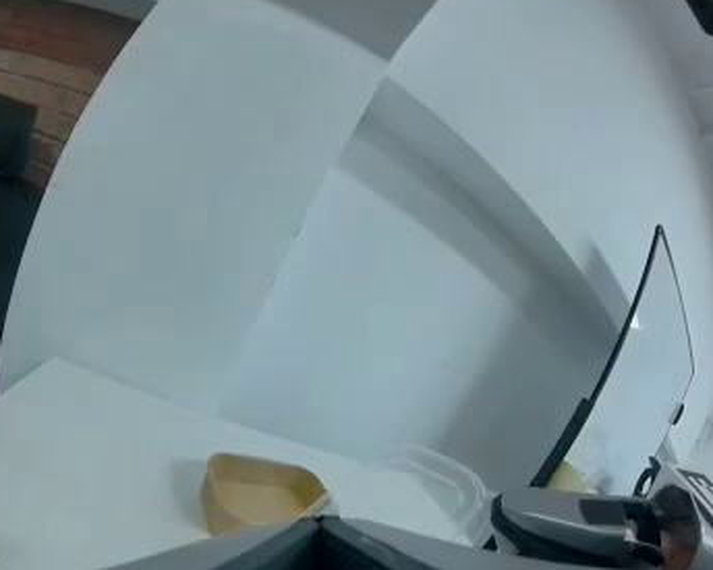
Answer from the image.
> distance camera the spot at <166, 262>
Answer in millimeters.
Looks like 425 mm.
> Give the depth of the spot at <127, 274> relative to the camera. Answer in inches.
The spot at <127, 274> sits about 15.8 in away.
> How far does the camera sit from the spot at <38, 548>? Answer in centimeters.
Roughly 10.0 cm.
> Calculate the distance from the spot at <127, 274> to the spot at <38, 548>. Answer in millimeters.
~381 mm
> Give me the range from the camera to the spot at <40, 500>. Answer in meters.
I'd say 0.137 m.
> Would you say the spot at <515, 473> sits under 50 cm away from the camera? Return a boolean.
false
